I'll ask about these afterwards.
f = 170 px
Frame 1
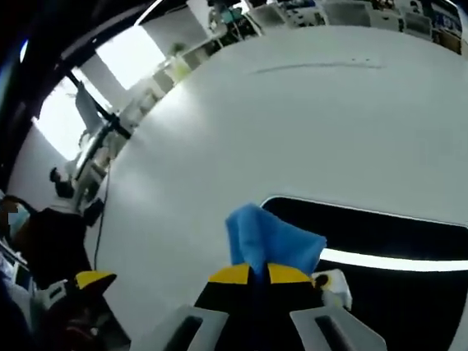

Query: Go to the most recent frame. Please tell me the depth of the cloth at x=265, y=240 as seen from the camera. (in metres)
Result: Its depth is about 0.115 metres.
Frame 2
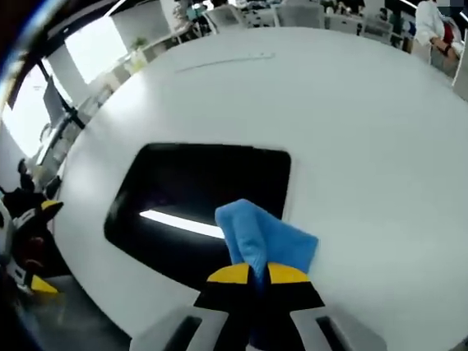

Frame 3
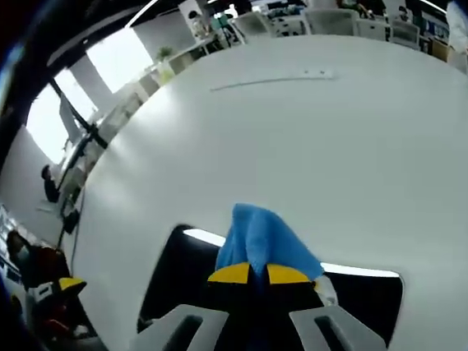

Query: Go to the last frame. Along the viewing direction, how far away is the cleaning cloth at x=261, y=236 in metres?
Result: Looks like 0.115 metres.
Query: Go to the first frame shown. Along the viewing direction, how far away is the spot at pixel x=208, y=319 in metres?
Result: It's about 0.051 metres away.
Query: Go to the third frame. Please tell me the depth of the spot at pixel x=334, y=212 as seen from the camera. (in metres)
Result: It's roughly 0.130 metres from the lens.
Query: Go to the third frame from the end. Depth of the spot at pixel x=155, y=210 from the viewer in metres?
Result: Close to 0.241 metres.
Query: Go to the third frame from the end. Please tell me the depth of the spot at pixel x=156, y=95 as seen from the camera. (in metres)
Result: Close to 3.964 metres.
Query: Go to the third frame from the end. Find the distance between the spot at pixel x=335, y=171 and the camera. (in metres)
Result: Somewhere near 0.147 metres.
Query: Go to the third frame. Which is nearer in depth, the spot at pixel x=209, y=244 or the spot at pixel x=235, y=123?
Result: The spot at pixel x=209, y=244 is in front.
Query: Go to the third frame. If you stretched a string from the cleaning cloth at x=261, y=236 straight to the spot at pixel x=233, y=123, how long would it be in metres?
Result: Best guess: 0.194 metres.
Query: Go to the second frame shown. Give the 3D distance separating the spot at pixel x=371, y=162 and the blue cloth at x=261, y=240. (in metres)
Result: Just about 0.153 metres.
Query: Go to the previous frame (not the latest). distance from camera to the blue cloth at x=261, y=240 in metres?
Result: It's about 0.114 metres away.
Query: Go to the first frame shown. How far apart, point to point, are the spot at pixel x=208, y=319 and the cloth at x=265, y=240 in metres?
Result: approx 0.074 metres
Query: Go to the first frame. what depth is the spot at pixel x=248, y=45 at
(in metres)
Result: Close to 0.623 metres.
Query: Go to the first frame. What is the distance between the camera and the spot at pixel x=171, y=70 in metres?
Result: Approximately 3.347 metres.
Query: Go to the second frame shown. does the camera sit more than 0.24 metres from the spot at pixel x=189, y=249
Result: no
